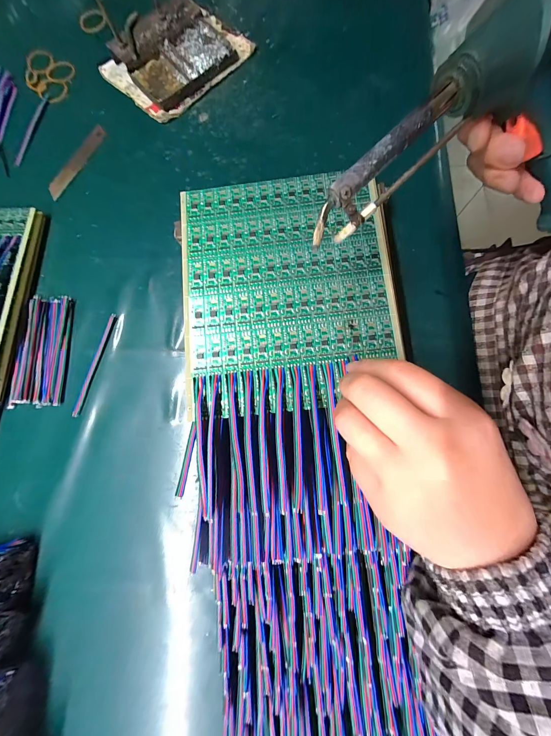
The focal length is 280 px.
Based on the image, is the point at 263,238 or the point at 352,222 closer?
the point at 352,222

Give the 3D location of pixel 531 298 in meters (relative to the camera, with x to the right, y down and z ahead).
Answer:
(0.207, -0.057, 0.205)

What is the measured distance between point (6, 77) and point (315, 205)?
419 mm

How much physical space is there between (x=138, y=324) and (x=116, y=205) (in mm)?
142

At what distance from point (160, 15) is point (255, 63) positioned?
0.371 feet

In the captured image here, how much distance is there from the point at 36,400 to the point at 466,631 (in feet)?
1.137

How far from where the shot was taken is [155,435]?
0.263 meters

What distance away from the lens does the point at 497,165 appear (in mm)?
157

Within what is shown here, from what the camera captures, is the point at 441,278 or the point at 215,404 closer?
the point at 215,404

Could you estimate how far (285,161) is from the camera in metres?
0.283

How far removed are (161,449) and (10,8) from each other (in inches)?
25.43

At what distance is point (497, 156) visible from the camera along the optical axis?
0.506 feet

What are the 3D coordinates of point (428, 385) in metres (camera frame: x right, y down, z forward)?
(0.079, 0.008, 0.139)

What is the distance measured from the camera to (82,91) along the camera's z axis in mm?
321

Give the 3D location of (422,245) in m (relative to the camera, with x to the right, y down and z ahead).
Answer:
(0.146, -0.123, 0.256)

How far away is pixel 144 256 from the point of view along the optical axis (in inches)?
11.31

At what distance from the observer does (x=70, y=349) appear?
0.934ft

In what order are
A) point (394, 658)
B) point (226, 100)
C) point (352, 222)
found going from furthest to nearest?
point (226, 100)
point (394, 658)
point (352, 222)

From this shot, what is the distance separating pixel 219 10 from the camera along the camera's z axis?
32.4 centimetres

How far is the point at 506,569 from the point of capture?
0.400ft

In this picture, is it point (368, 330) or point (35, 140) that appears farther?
point (35, 140)

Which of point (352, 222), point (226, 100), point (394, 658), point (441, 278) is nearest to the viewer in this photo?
point (352, 222)

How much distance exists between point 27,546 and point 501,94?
450 millimetres
